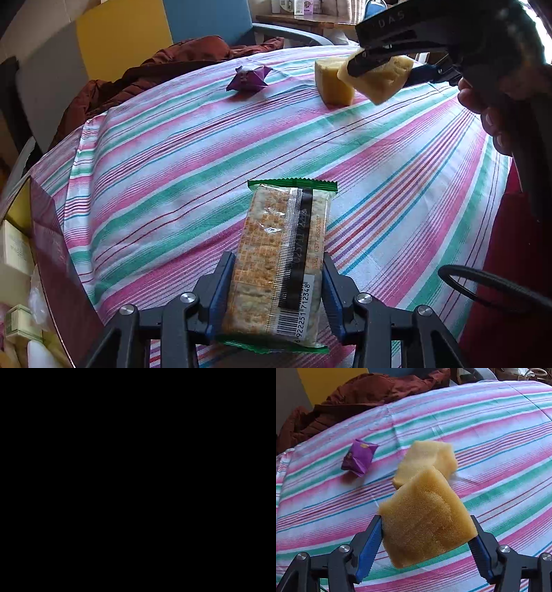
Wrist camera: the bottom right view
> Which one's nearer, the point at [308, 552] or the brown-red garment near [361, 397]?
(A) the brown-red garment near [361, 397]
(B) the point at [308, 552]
B
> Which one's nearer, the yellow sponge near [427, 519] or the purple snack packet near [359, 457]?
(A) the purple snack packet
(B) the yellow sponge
B
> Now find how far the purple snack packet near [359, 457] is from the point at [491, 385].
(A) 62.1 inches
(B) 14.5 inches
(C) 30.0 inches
B
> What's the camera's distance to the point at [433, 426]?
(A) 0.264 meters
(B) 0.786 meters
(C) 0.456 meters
A
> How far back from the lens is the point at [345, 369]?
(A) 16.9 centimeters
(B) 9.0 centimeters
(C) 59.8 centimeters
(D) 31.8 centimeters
C
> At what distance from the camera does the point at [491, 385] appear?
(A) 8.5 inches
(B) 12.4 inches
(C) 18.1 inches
B
